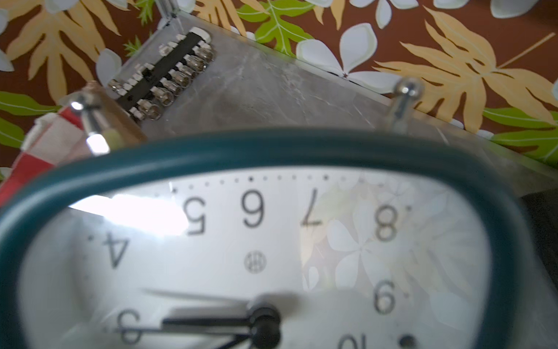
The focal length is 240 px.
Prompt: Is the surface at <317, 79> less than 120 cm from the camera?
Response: Yep

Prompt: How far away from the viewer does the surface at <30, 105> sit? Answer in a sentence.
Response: Its depth is about 42.8 cm.

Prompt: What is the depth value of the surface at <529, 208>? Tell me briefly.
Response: Around 37.2 cm.

